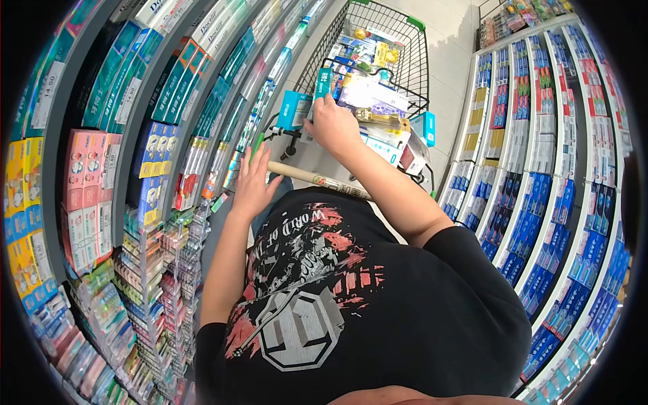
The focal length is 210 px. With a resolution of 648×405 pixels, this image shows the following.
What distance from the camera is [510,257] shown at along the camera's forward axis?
2.476 ft

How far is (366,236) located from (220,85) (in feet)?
2.378

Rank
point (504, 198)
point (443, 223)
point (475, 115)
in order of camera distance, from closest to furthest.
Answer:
1. point (443, 223)
2. point (504, 198)
3. point (475, 115)

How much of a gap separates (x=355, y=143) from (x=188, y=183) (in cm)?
68.9

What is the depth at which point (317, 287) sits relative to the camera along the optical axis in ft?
0.797

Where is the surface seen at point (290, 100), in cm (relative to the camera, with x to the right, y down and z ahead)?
(-8.9, -28.2, 50.9)

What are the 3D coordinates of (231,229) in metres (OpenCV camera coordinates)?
(-0.192, 0.053, 0.402)

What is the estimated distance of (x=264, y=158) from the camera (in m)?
0.474

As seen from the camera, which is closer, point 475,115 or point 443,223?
point 443,223

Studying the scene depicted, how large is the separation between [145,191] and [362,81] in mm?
710

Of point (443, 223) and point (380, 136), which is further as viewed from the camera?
point (380, 136)

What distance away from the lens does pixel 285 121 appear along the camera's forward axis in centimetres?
53.5

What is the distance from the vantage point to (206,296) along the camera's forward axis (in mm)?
333

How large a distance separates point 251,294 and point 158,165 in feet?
1.578

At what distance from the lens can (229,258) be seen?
1.226 feet

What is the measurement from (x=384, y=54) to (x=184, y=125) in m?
0.933

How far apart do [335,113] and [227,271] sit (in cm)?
36.5

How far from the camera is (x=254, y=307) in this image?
0.245 m

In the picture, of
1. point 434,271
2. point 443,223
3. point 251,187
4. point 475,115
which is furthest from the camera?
point 475,115

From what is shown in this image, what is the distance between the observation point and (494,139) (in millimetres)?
1067

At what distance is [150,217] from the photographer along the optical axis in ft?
1.591

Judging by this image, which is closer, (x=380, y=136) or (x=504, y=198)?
(x=380, y=136)

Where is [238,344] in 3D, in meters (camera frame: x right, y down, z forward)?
(-0.104, 0.173, 0.198)
